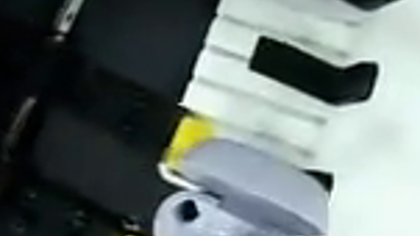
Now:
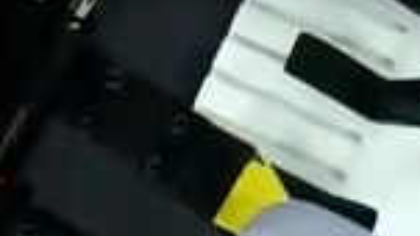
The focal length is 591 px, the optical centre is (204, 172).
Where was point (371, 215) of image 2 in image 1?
[328, 178]
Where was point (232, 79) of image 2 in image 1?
[210, 82]
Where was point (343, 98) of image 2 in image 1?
[303, 87]
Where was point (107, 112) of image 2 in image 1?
[84, 94]
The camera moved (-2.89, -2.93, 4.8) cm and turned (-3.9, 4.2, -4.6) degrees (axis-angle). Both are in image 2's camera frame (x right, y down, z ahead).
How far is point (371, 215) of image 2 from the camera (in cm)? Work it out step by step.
Same point in image 1: (328, 178)
Lens distortion: too large to triangulate
Depth ≈ 23.2 cm
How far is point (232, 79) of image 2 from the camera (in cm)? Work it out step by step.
Same point in image 1: (210, 82)
Lens distortion: small
Corrected for the turn = (210, 82) rotated by (3.9, -4.2, 4.6) degrees = (175, 39)
Shift in x = 175 − 232 = -57 px
Pixels from centre = 175 − 204 = -29 px
Depth = (focal length × move right − pixels from centre × move ahead) / shift = (591 × (-2.89) − (-29) × 4.8) / (-57) = (-1707.99 − (-139.2)) / (-57) = -1568.79 / (-57) = 27.5 cm
